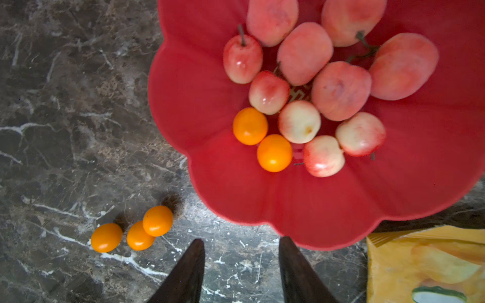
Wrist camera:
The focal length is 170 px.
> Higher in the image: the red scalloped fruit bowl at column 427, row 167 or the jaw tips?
the red scalloped fruit bowl at column 427, row 167
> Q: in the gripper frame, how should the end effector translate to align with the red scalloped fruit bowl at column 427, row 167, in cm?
13.9 to the right, 2.0 up
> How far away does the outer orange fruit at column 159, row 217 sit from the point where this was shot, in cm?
19.6
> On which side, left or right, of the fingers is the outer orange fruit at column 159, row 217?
left
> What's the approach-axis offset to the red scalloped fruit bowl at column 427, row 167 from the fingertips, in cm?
4.8
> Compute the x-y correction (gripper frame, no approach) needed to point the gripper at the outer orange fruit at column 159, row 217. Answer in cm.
9.7 to the left, 6.4 down
